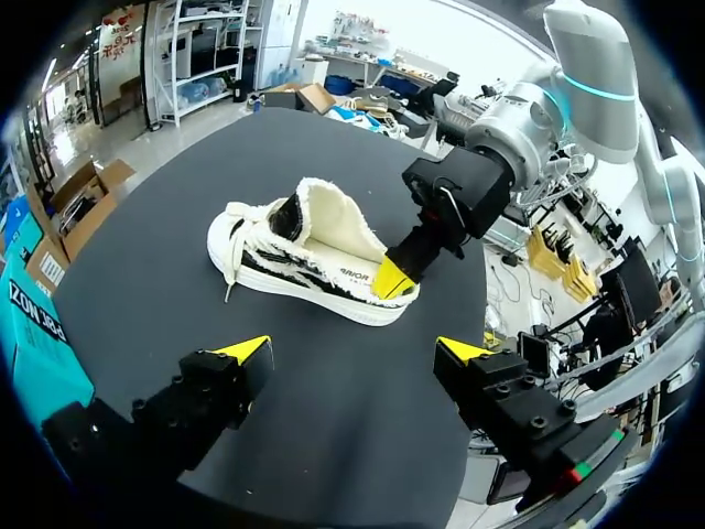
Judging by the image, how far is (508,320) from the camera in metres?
1.302

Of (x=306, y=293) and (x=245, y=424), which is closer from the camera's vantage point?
(x=245, y=424)

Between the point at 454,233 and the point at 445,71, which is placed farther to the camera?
the point at 445,71

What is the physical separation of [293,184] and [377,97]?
1075 millimetres

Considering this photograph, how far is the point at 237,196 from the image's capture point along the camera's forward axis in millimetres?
339

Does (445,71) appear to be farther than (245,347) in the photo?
Yes

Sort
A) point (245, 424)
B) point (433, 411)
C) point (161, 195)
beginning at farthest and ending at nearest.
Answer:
point (161, 195) > point (433, 411) > point (245, 424)

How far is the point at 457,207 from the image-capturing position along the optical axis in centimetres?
19.3

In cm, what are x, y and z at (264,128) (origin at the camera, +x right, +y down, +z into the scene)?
(-23.4, -34.0, 50.6)

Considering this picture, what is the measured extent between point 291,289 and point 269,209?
9.2cm

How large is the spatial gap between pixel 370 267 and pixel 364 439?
0.199m

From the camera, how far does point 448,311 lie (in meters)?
0.303

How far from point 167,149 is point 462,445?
107.07 inches

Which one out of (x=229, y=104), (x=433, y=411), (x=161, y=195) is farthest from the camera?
(x=229, y=104)

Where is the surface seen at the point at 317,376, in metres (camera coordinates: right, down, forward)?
(-0.038, 0.122, 0.218)

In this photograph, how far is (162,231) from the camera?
10.45 inches

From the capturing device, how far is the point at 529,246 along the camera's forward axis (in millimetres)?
1754

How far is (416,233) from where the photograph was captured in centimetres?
21.6

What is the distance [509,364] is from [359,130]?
671 mm

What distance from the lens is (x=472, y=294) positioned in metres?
0.330

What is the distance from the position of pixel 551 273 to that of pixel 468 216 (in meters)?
2.330

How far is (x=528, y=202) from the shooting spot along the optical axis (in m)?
1.470

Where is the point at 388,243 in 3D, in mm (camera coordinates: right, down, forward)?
(51, -24, 352)
